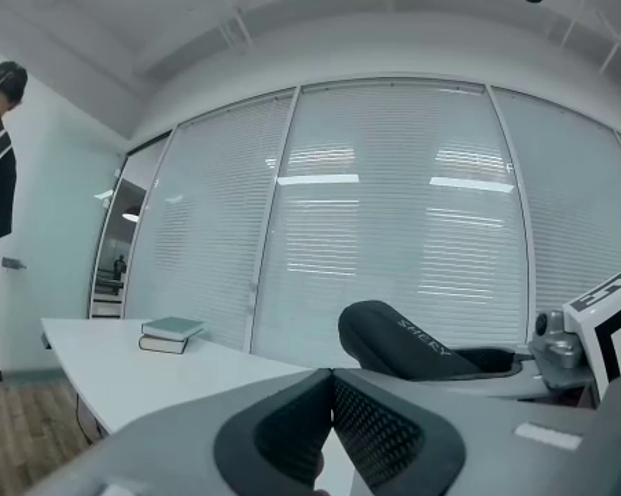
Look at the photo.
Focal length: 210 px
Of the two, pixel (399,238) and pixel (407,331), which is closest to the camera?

pixel (407,331)

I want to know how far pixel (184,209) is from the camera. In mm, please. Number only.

1181

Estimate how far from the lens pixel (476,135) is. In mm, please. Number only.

764

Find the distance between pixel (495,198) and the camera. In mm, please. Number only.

670

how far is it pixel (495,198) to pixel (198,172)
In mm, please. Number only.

1602

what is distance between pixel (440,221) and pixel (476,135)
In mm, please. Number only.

533

